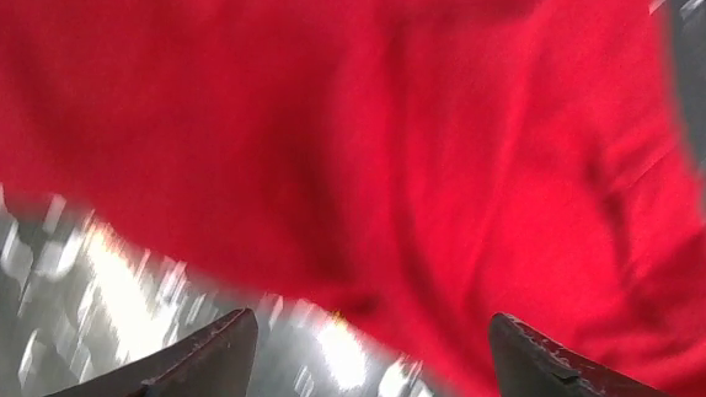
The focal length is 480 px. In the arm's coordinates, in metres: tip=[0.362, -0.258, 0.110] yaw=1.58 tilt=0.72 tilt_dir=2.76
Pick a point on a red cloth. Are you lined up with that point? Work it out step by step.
Red cloth: at (389, 153)
Spot straight below the gripper: (313, 267)
Offset right in the picture ≈ 0.038 m
Offset up in the picture ≈ 0.056 m
Picture right, in the arm's axes = (cos(yaw), sin(yaw)) = (cos(1.58), sin(1.58)) = (-0.009, 1.000)
Picture up, in the arm's axes = (-sin(yaw), cos(yaw)) = (-1.000, -0.009)
Move = offset right × picture right + offset up × picture up = 0.038 × (-0.009, 1.000) + 0.056 × (-1.000, -0.009) = (-0.056, 0.037) m
Target = tip + move = (0.362, -0.258) + (-0.056, 0.037) = (0.306, -0.221) m
Distance to move = √((-0.056)² + 0.037²) = 0.067 m
Lined up (within 0.02 m)? 0.067 ≥ 0.02, so no
